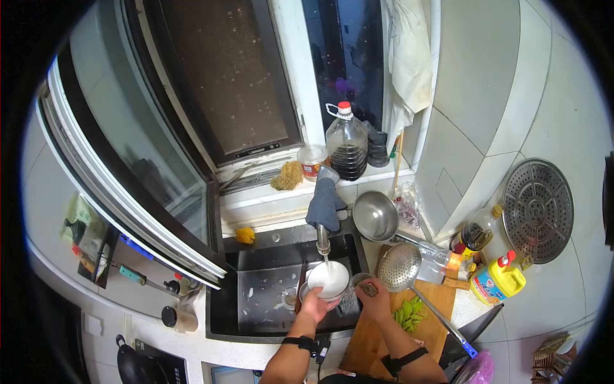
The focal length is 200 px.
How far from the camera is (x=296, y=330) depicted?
0.40m

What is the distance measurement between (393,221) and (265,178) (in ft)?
1.69

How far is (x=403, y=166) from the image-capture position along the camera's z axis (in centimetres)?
70.0

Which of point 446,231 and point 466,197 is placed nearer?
point 466,197

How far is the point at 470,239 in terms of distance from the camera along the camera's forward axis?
18.67 inches

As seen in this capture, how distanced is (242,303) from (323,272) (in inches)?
19.36

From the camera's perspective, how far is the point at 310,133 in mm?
658

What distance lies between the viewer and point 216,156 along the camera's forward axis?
731 mm

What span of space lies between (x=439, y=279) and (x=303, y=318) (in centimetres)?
45.5

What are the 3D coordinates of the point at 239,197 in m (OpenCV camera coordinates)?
(-0.308, -0.014, 0.723)

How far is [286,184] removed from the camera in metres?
0.67

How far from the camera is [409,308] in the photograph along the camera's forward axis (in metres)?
0.49

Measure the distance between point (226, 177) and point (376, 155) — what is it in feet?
1.97

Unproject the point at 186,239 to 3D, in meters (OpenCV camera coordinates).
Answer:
(-0.287, 0.083, 0.349)

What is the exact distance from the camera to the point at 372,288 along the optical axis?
1.398 ft

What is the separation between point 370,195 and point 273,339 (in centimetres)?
62.2

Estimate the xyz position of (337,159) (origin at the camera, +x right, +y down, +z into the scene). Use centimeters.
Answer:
(6.4, -13.8, 63.5)

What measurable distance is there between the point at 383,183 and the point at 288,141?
0.44 metres

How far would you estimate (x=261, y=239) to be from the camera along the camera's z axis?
0.77 m
